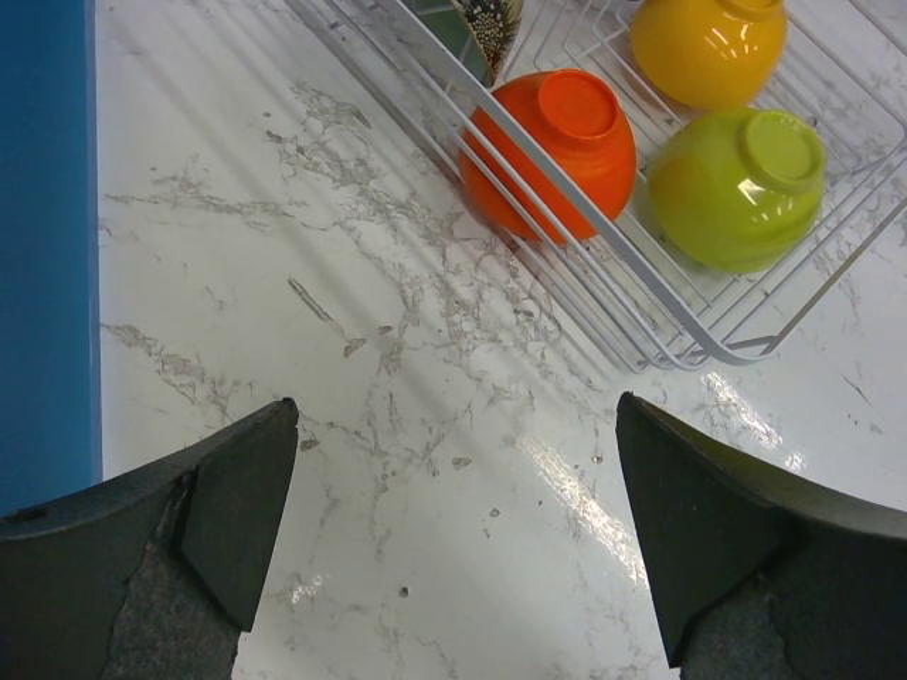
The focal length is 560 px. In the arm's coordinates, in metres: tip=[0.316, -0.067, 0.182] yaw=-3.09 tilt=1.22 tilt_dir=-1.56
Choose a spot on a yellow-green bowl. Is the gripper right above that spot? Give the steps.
Yellow-green bowl: at (739, 184)
Where the gripper would land: (423, 478)
Error right in the picture: about 0.176 m
Error up in the picture: about 0.160 m
Picture right, in the arm's axes = (cos(yaw), sin(yaw)) = (cos(-3.09), sin(-3.09)) = (-0.999, -0.052)
Picture up, in the arm's axes = (-sin(yaw), cos(yaw)) = (0.052, -0.999)
Move = error right * picture right + error up * picture up = 0.176 * (-0.999, -0.052) + 0.160 * (0.052, -0.999) = (-0.168, -0.169) m
Target = tip + move = (0.316, -0.067) + (-0.168, -0.169) = (0.148, -0.236) m
Distance to move = sqrt((-0.168)^2 + (-0.169)^2) = 0.238 m
Lined up (within 0.02 m)? 0.238 >= 0.02, so no
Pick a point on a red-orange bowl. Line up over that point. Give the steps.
Red-orange bowl: at (551, 148)
Where the gripper would land: (423, 478)
Error right in the picture: about 0.065 m
Error up in the picture: about 0.172 m
Picture right, in the arm's axes = (cos(yaw), sin(yaw)) = (cos(-3.09), sin(-3.09)) = (-0.999, -0.052)
Picture up, in the arm's axes = (-sin(yaw), cos(yaw)) = (0.052, -0.999)
Move = error right * picture right + error up * picture up = 0.065 * (-0.999, -0.052) + 0.172 * (0.052, -0.999) = (-0.056, -0.175) m
Target = tip + move = (0.316, -0.067) + (-0.056, -0.175) = (0.260, -0.242) m
Distance to move = sqrt((-0.056)^2 + (-0.175)^2) = 0.184 m
Already lined up (within 0.02 m)? 0.184 >= 0.02, so no
